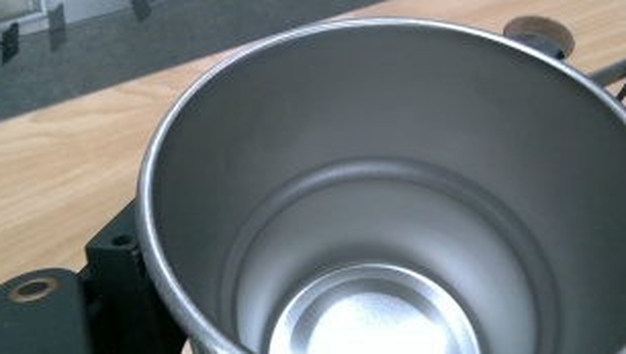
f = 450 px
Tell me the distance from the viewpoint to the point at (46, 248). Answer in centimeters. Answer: ~24.7 cm
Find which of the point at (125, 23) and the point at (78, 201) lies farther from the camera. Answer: the point at (125, 23)
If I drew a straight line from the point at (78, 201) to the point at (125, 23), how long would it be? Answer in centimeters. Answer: ~126.8 cm
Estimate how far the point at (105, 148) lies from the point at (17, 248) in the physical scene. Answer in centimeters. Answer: ~7.3 cm
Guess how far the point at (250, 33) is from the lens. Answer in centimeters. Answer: ~129.1 cm
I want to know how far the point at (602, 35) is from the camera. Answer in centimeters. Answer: ~30.0 cm
